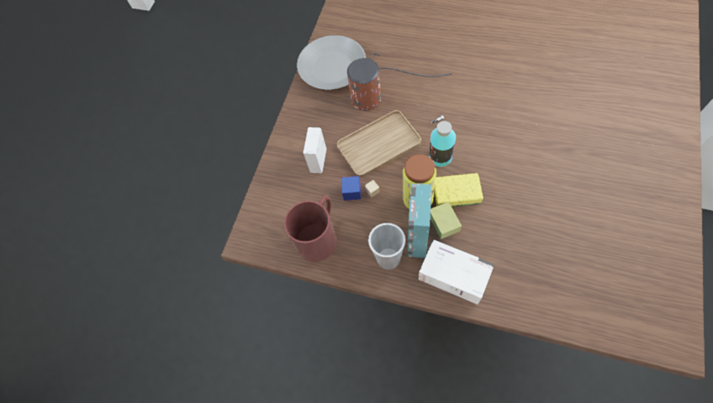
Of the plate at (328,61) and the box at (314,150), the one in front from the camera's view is the box.
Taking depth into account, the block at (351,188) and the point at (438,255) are 24.0 centimetres apart.
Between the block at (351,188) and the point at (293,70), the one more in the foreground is the block at (351,188).
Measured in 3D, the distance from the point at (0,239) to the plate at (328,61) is 173.6 centimetres.
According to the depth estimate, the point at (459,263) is 94.9 centimetres from the camera.
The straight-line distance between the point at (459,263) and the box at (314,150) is 38.4 centimetres.
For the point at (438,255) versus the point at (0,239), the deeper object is the point at (0,239).
